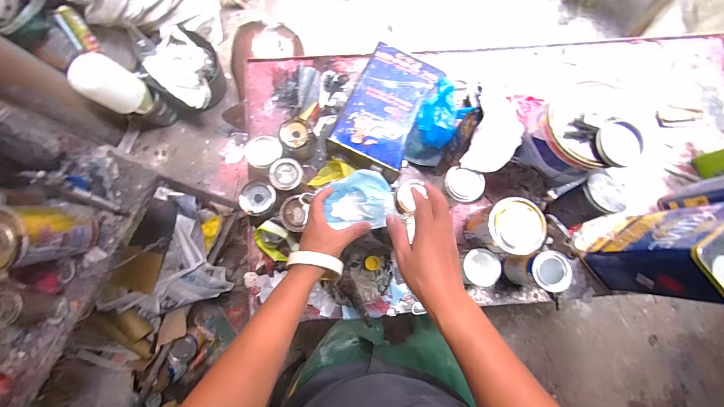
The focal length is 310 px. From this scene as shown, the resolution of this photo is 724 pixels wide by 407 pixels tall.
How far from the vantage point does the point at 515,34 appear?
159.5cm

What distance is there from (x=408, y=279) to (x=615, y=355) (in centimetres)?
156.7

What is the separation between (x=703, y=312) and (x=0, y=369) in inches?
93.65

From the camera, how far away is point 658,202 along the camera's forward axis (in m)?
0.73

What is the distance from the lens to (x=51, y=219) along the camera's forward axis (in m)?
0.56

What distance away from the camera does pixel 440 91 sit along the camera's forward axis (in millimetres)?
598

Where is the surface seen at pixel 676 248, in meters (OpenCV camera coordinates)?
(0.504, 0.073, 0.498)

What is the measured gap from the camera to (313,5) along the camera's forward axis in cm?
160.5

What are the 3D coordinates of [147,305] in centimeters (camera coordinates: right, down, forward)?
(-75.1, 35.9, 109.1)

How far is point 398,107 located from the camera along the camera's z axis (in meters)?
0.62

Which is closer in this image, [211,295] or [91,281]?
[91,281]

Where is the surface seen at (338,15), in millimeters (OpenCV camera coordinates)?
(-121, -975, 1610)

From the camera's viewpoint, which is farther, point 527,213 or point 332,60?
point 332,60

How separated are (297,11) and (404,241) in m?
1.66

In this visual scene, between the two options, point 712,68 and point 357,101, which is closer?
point 357,101

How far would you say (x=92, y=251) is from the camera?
64.5 centimetres

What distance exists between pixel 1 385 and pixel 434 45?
1864mm

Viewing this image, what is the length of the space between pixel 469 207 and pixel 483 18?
1.36 m

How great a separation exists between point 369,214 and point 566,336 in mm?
1364

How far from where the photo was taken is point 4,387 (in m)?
0.59

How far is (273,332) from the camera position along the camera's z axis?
40.5 cm

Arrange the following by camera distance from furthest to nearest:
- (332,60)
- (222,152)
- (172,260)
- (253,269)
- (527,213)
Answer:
1. (222,152)
2. (172,260)
3. (332,60)
4. (253,269)
5. (527,213)

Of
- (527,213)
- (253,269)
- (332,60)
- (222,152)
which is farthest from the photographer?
(222,152)
